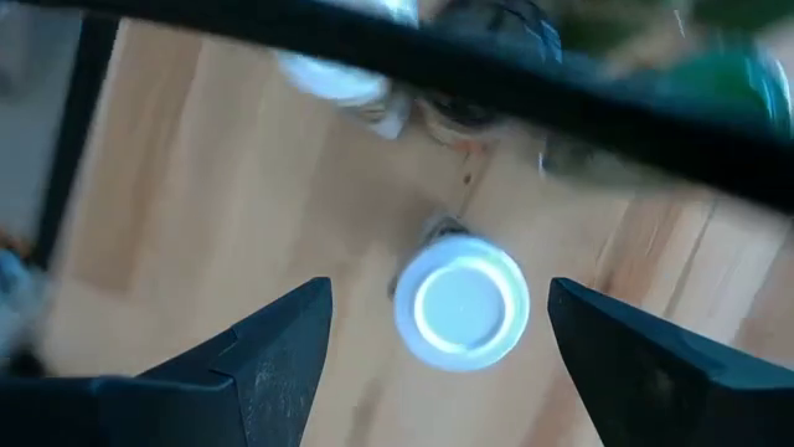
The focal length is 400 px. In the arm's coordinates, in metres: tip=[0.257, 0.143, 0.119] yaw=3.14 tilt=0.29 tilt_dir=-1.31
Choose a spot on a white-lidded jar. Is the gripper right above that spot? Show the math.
White-lidded jar: at (462, 306)
Spot straight below the gripper: (439, 277)
Error right in the picture ≈ 0.007 m
Error up in the picture ≈ -0.010 m
Picture right, in the arm's axes = (cos(yaw), sin(yaw)) = (cos(3.14), sin(3.14)) = (-1.000, 0.002)
Picture up, in the arm's axes = (-sin(yaw), cos(yaw)) = (-0.002, -1.000)
Move = error right · picture right + error up · picture up = 0.007 · (-1.000, 0.002) + (-0.010) · (-0.002, -1.000) = (-0.007, 0.010) m
Target = tip + move = (0.257, 0.143) + (-0.007, 0.010) = (0.250, 0.153) m
Distance to move = √((-0.007)² + 0.010²) = 0.012 m
Lined up (within 0.02 m)? 0.012 < 0.02, so yes
